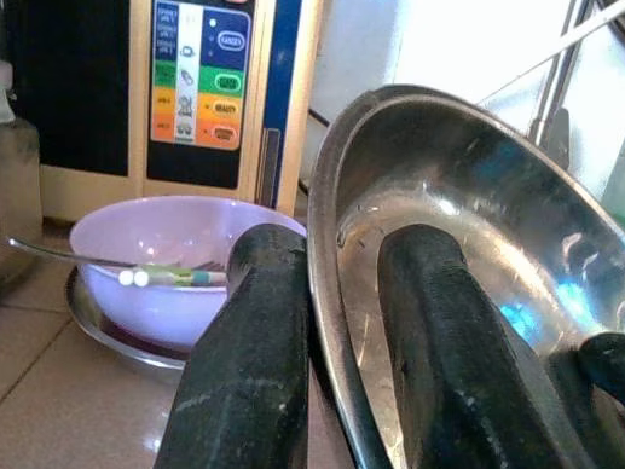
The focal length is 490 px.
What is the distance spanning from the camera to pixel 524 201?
0.20 m

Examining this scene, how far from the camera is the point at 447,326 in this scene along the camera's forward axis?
67 mm

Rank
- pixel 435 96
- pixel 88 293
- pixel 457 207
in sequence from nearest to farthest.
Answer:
pixel 435 96 → pixel 457 207 → pixel 88 293

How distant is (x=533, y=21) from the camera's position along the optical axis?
0.51 m

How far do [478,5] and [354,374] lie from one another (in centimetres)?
53.0

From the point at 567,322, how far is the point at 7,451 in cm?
24.2

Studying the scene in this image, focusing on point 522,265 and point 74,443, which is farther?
point 74,443

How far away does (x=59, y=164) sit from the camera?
373 mm

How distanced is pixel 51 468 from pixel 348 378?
0.660 feet

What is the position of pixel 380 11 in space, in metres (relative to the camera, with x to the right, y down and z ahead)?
(0.070, -0.233, 0.502)

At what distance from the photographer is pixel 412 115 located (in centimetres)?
15.1

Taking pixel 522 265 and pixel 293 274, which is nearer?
pixel 293 274

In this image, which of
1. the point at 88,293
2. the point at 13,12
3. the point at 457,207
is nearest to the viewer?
the point at 457,207

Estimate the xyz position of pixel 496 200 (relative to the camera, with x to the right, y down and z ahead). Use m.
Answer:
(0.073, -0.014, 0.194)

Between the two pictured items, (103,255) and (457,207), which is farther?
(103,255)

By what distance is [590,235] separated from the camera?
0.19 meters

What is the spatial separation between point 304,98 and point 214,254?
0.450 ft

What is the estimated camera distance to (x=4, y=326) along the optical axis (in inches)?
11.61

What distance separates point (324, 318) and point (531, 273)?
0.480 feet

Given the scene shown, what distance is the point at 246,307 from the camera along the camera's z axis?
7.2 centimetres

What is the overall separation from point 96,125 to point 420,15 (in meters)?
0.34

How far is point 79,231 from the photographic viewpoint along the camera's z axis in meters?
0.28

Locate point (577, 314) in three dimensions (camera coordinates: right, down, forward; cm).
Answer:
(10.1, 3.1, 18.7)
